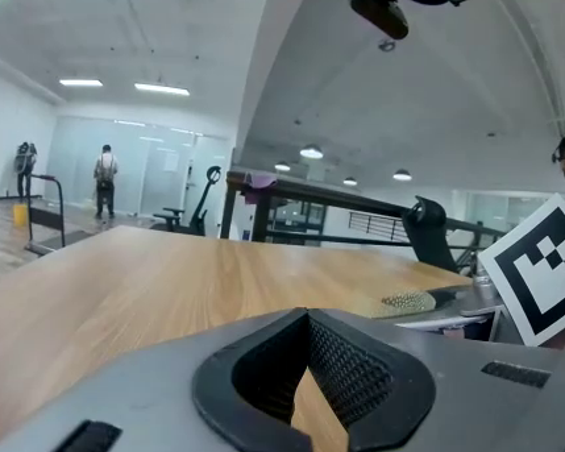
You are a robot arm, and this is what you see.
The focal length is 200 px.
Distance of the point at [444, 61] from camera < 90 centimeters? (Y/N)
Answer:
N
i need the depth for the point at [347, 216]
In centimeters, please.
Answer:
675.2 centimeters
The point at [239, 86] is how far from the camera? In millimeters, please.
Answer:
3924 millimeters
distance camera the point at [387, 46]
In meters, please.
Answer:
1.577 meters
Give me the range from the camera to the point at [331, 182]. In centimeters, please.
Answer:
671.4 centimeters
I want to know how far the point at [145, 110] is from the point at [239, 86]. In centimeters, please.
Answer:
245.1 centimeters
